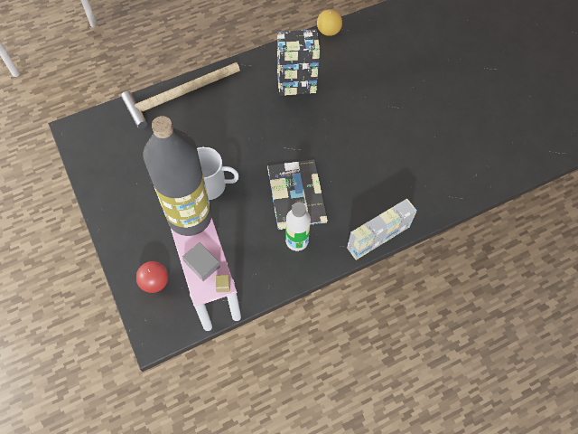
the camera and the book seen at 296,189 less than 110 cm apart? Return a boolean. false
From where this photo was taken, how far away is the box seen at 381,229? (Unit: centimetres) 132
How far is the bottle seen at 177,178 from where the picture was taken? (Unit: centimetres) 97
